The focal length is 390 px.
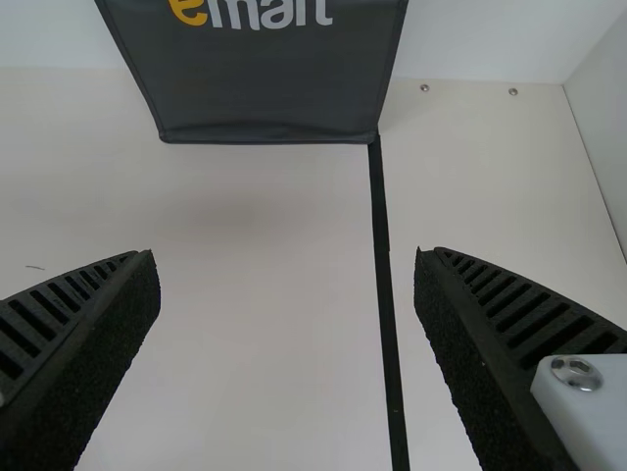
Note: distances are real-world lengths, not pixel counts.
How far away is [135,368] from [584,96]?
2.266 ft

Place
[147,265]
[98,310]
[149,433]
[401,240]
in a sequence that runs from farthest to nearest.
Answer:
[401,240]
[149,433]
[147,265]
[98,310]

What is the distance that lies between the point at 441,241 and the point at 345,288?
0.449ft

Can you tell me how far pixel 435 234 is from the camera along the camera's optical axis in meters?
0.483

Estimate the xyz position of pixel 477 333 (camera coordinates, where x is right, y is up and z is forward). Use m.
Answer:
(0.034, -0.020, 0.079)

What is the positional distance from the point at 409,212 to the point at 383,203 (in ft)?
0.117

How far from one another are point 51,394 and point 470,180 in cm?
53.2

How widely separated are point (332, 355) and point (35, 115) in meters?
0.525

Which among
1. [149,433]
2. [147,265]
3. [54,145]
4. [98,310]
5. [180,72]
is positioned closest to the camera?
[98,310]

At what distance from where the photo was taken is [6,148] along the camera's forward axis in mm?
513

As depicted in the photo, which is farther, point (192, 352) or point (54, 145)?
point (54, 145)

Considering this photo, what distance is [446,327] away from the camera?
9.2cm

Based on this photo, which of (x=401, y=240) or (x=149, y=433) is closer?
(x=149, y=433)

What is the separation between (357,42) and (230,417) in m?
0.399

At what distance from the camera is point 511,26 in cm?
51.7

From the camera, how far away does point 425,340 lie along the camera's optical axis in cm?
42.4

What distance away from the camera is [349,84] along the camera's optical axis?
0.442 metres

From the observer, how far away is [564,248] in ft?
1.579

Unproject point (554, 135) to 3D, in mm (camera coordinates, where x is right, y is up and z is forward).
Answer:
(353, 146, 560)

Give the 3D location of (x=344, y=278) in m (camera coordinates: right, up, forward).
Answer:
(0.035, -0.050, 0.453)

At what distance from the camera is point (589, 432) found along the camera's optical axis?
0.176 feet

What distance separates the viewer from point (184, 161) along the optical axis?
1.688ft

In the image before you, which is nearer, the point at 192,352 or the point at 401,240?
the point at 192,352
